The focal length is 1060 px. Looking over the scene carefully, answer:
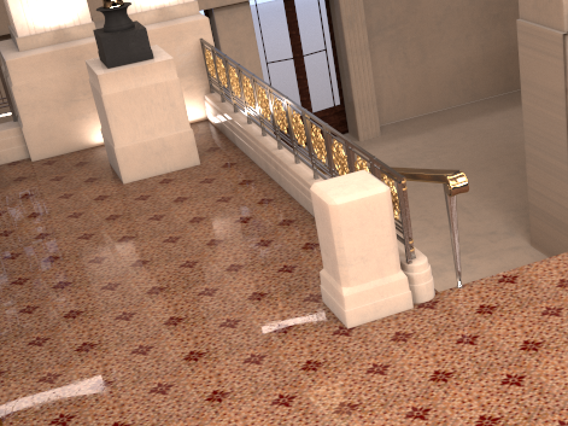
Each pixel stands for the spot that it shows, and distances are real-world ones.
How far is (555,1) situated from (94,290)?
22.6 feet

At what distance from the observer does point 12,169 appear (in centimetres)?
1051

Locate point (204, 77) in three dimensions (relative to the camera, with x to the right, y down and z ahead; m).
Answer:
(-0.77, -1.32, 10.93)

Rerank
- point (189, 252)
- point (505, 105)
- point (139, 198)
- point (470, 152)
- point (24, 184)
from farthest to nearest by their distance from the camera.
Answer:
point (505, 105)
point (470, 152)
point (24, 184)
point (139, 198)
point (189, 252)

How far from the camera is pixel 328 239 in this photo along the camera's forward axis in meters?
6.38

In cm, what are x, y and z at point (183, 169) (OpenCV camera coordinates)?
(-88, -37, 970)

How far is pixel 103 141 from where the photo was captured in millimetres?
10792

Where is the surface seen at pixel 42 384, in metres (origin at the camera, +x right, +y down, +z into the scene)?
(-1.43, 1.02, 6.43)

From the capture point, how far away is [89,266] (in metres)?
8.00

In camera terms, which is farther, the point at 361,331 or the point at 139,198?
the point at 139,198

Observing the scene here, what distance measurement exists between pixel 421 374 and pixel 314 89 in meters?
13.6

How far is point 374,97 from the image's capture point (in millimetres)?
18968

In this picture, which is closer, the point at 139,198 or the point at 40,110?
the point at 139,198

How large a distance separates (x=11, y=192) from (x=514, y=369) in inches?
224

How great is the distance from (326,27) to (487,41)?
3.24m

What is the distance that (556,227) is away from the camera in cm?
1319

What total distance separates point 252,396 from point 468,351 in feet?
4.07

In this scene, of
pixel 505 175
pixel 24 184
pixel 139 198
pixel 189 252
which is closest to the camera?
pixel 189 252

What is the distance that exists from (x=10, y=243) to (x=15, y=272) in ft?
2.08

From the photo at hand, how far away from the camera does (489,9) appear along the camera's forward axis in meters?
19.8

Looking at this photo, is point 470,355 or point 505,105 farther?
point 505,105

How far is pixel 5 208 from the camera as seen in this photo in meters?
9.50

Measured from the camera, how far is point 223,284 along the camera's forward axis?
731 cm
